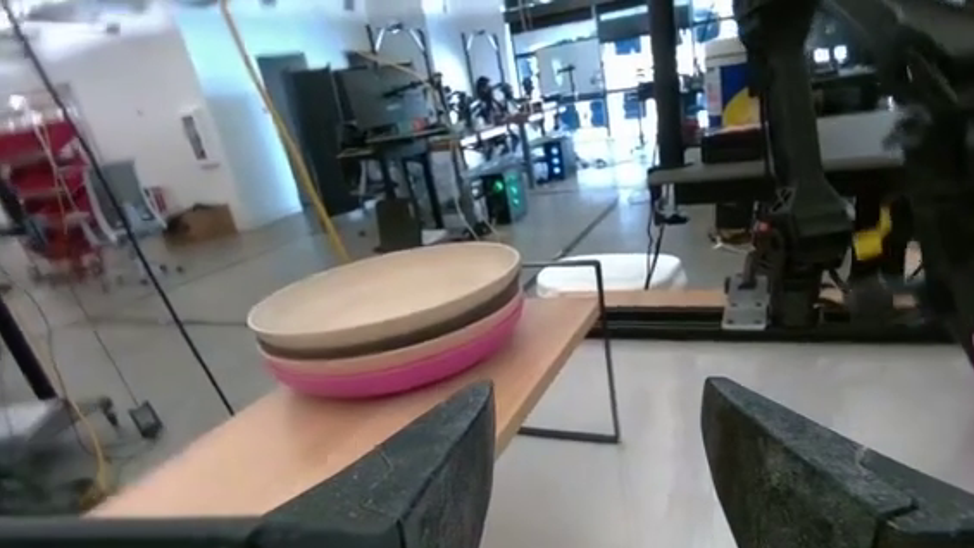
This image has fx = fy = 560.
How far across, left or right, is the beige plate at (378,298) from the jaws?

Should be 5.9 inches to the left.

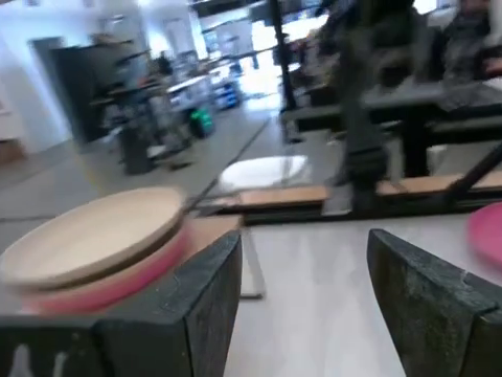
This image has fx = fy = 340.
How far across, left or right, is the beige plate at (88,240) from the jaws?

Should be 9.3 inches to the left.

